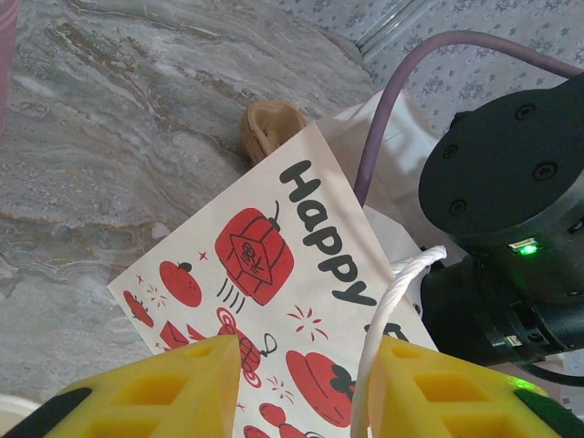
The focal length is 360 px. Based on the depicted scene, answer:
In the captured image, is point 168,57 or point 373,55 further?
point 373,55

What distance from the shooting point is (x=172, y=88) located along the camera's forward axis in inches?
17.51

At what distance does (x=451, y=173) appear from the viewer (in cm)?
12.7

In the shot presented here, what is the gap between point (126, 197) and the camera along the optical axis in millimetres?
355

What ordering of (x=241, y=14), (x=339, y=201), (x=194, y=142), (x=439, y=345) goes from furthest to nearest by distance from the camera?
1. (x=241, y=14)
2. (x=194, y=142)
3. (x=439, y=345)
4. (x=339, y=201)

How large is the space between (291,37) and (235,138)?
313 millimetres

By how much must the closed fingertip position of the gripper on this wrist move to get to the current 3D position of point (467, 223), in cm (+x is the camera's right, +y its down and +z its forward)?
(5.3, -3.4, 2.1)

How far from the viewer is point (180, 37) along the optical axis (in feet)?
1.59

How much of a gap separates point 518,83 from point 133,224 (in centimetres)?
74.0

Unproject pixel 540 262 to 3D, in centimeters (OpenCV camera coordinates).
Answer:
(8.0, 1.4, 11.6)

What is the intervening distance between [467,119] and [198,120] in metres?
0.38

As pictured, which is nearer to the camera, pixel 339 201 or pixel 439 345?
pixel 339 201

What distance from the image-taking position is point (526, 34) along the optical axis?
0.68m

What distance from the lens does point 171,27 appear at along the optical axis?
481 mm

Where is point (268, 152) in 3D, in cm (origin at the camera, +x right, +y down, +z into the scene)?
(-3.3, -7.9, 42.4)

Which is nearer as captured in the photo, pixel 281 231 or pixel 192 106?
pixel 281 231

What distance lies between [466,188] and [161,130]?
0.37 metres

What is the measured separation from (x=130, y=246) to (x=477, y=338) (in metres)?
0.30

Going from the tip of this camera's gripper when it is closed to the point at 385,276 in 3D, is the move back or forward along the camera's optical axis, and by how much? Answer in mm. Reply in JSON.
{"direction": "forward", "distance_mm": 53}

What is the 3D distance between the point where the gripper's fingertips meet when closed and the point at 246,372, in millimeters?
143

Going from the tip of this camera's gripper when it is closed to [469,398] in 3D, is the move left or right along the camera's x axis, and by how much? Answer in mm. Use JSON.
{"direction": "right", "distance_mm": 31}

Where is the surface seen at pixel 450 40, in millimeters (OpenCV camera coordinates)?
(80, -93, 184)

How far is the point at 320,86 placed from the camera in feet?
2.23

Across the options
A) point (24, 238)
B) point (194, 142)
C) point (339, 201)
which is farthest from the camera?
point (194, 142)

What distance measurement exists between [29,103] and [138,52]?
0.15m

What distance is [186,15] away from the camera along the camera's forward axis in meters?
0.51

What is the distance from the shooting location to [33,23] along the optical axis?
1.178 feet
